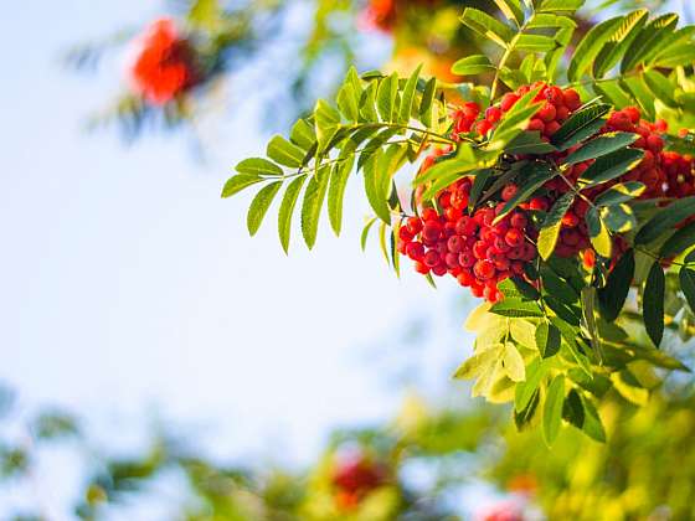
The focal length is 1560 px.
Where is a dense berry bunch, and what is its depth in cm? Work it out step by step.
Location: (469, 241)
Edges: (400, 230), (535, 253)
Apparent size = sqrt((535 - 400)**2 + (253 - 230)**2) = 137 px
True size ~ 5.7 cm
Depth = focal length * true size / apparent size = 1560 * 5.7 / 137 = 64.9 cm
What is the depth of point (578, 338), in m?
0.67
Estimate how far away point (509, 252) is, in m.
0.63
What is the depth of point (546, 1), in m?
0.69
